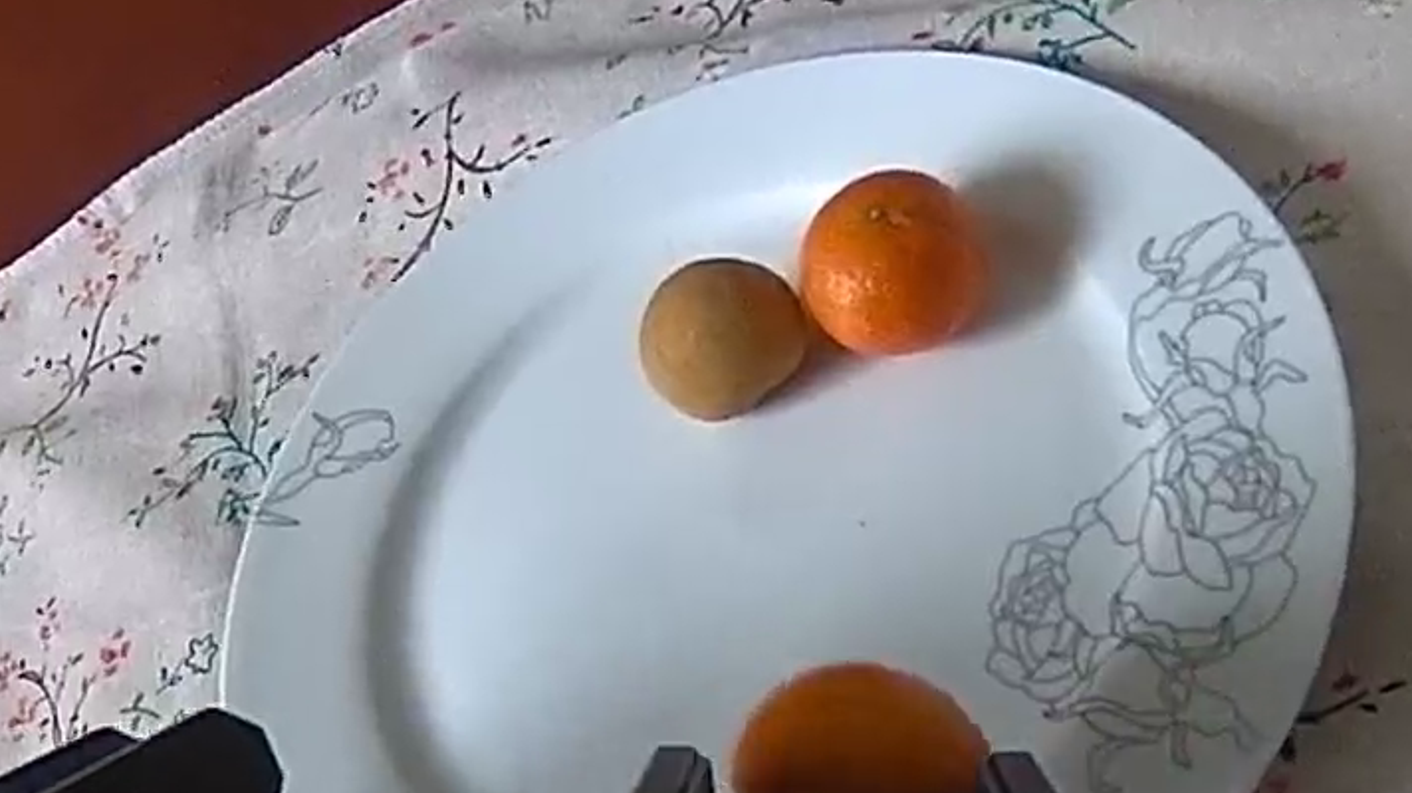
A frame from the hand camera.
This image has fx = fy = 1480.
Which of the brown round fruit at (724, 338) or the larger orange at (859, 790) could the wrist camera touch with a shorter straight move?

the larger orange

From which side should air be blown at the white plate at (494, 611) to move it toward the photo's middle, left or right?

left

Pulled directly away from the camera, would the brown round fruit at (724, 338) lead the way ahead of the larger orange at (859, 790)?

yes

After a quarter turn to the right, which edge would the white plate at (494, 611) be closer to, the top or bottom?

top

